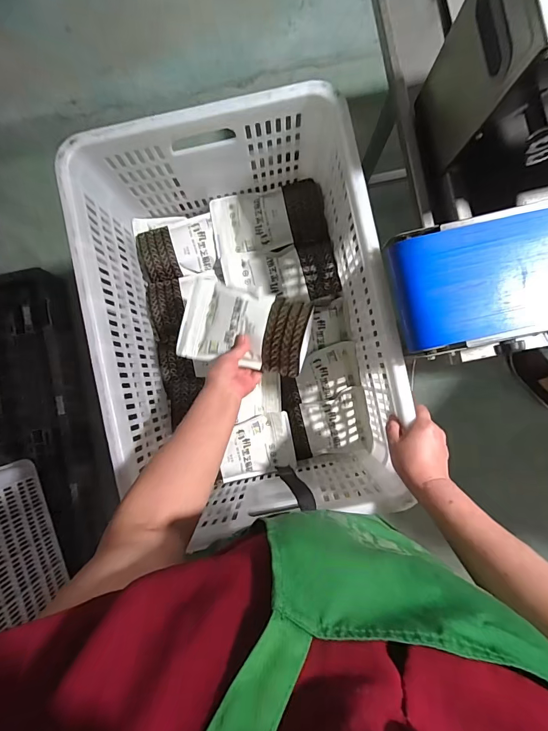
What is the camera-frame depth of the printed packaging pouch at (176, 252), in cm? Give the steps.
Opposite edges: (137, 256), (215, 242)
Real span parallel to the image plane ≈ 16.1 cm
Span in the image = √((215 - 137)² + (256 - 242)²) = 79 px
Focal length ≈ 370 px
Depth = focal length × real span / span in the image = 370 × 16.1 / 79 = 75.4 cm
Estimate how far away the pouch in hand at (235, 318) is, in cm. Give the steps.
Opposite edges: (182, 315), (308, 345)
Real span parallel to the image plane ≈ 21.3 cm
Span in the image = √((308 - 182)² + (345 - 315)²) = 130 px
Depth = focal length × real span / span in the image = 370 × 21.3 / 130 = 60.6 cm
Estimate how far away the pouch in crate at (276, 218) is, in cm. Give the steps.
Opposite edges: (213, 231), (324, 209)
Real span parallel to the image plane ≈ 22.4 cm
Span in the image = √((324 - 213)² + (231 - 209)²) = 113 px
Depth = focal length × real span / span in the image = 370 × 22.4 / 113 = 73.3 cm
